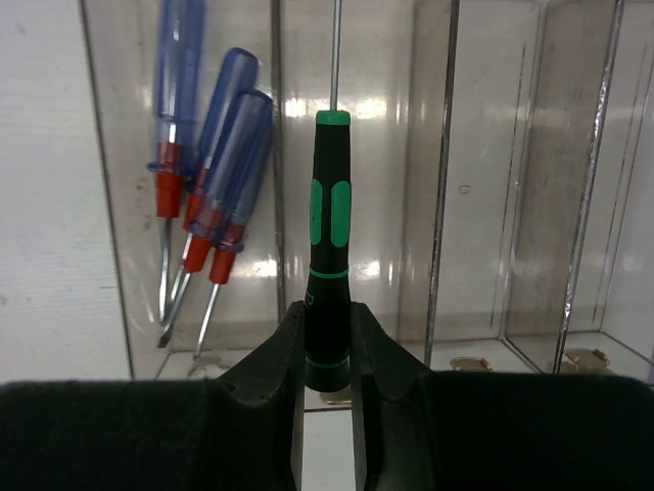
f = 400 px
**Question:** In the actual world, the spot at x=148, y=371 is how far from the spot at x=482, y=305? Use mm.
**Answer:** 234

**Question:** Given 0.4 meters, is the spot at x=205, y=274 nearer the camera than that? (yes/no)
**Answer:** Yes

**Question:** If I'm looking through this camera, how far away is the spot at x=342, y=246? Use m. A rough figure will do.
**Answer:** 0.13

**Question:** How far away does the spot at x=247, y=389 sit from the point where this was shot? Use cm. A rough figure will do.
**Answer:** 7

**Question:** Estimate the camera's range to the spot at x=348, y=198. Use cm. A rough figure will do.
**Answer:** 12

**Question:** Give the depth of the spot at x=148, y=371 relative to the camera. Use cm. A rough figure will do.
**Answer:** 27

